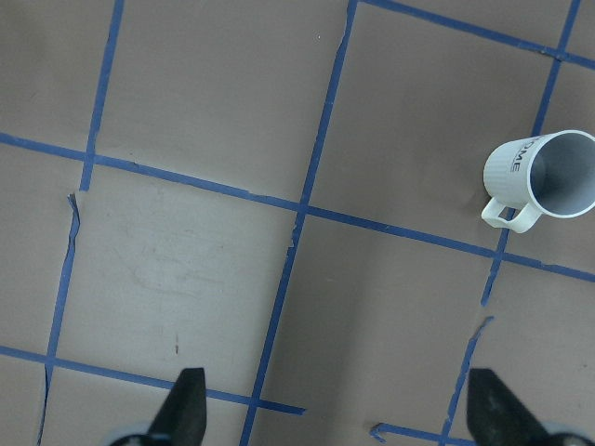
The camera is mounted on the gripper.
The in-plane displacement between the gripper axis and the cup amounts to ten inches to the right and three inches up.
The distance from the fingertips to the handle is thirteen inches.
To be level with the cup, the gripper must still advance fourteen inches.
